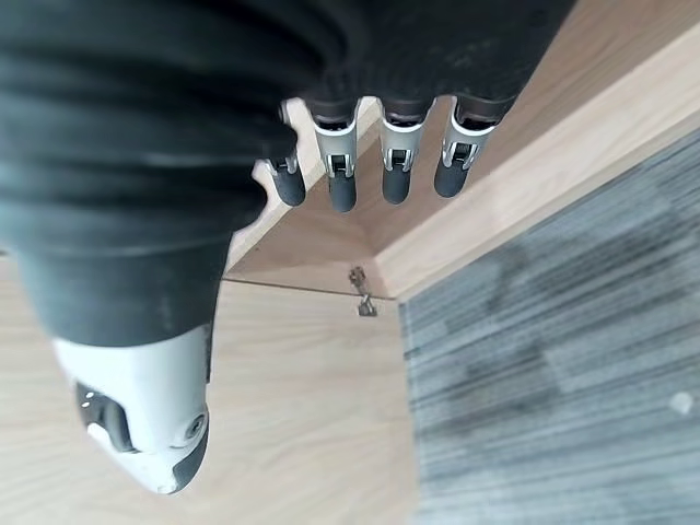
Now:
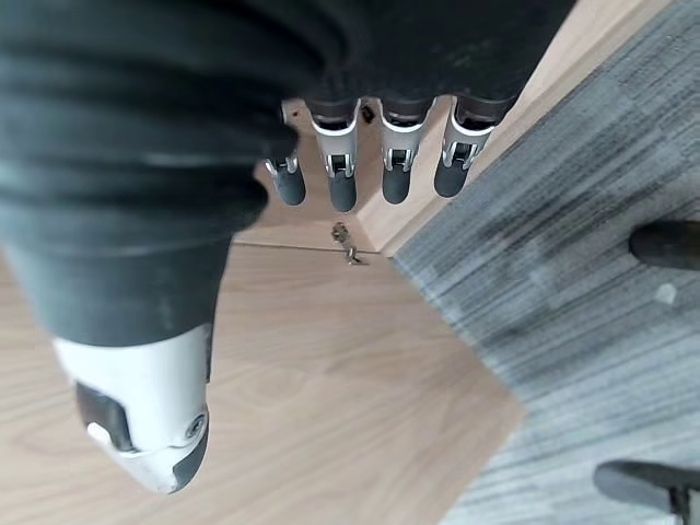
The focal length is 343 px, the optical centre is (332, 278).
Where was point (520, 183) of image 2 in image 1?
[547, 258]
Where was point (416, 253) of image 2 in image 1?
[429, 305]
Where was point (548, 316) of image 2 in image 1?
[558, 399]
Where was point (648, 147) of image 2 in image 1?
[683, 250]
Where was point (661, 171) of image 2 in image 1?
[693, 276]
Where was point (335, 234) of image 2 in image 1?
[352, 278]
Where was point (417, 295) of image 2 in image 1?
[423, 349]
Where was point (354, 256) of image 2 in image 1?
[367, 300]
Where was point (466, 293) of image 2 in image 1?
[475, 357]
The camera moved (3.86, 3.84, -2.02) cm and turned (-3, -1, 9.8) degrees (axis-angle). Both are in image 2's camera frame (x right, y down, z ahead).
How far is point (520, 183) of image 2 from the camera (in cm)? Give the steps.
In image 1: (547, 258)
Lens distortion: small
Without the rotation = (547, 258) rotated by (3, 1, -9.8) degrees = (549, 202)
Parallax in x = 549 − 520 = 29 px
Pixels from centre = 549 − 332 = 217 px
Depth = (focal length × move right − pixels from centre × move ahead) / parallax = (343 × 3.86 − 217 × (-2.02)) / 29 = (1323.98 − (-438.34)) / 29 = 1762.32 / 29 = 60.8 cm
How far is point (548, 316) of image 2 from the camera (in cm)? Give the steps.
In image 1: (558, 399)
Lens distortion: small
Without the rotation = (558, 399) rotated by (3, 1, -9.8) degrees = (579, 340)
Parallax in x = 579 − 548 = 31 px
Pixels from centre = 579 − 332 = 247 px
Depth = (focal length × move right − pixels from centre × move ahead) / parallax = (343 × 3.86 − 247 × (-2.02)) / 31 = (1323.98 − (-498.94)) / 31 = 1822.92 / 31 = 58.8 cm
